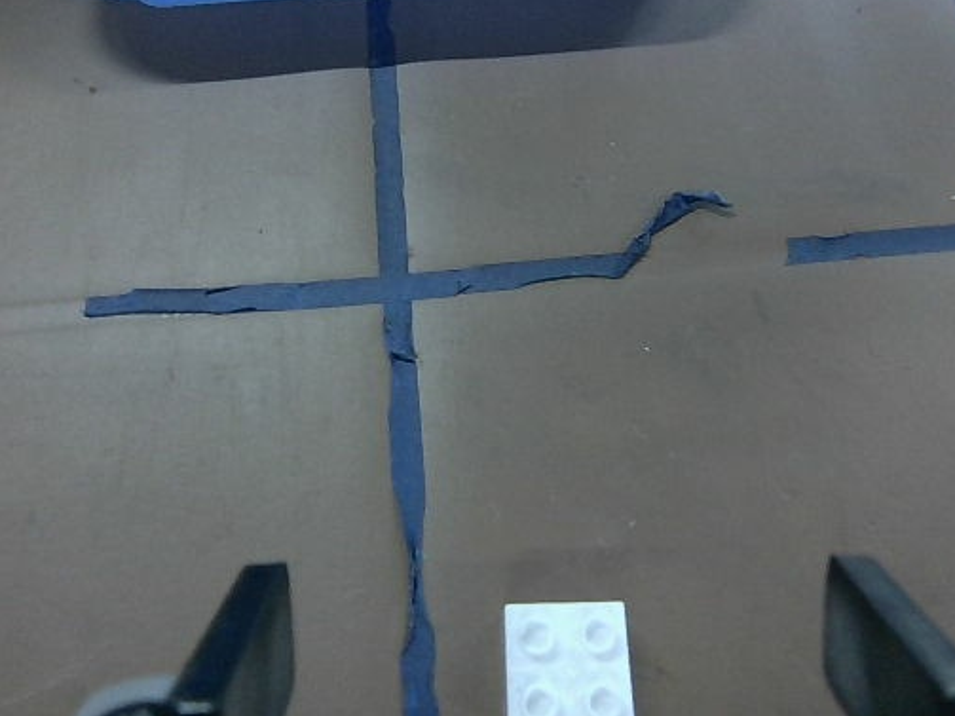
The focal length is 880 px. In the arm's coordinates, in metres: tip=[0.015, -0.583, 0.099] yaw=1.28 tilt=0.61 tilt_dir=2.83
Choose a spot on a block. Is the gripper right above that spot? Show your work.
Block: pixel (570, 669)
Where the gripper would land: (535, 636)
Gap right in the image: about 0.009 m
Gap up in the image: about -0.008 m
Image right, in the arm's axes = (cos(yaw), sin(yaw)) = (cos(1.28), sin(1.28)) = (0.287, 0.958)
Image up, in the arm's axes = (-sin(yaw), cos(yaw)) = (-0.958, 0.287)
Move = gap right * image right + gap up * image up = 0.009 * (0.287, 0.958) + (-0.008) * (-0.958, 0.287) = (0.010, 0.006) m
New position = tip + move = (0.015, -0.583) + (0.010, 0.006) = (0.025, -0.577) m
Length of the move = sqrt(0.010^2 + 0.006^2) = 0.012 m
Lined up (within 0.02 m)? 0.012 < 0.02, so yes
